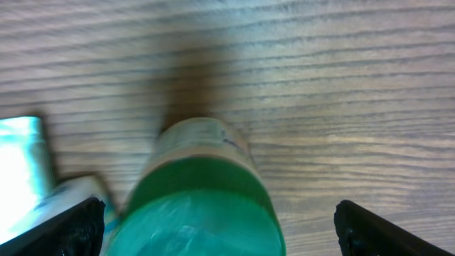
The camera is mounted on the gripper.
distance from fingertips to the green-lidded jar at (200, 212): 26 mm
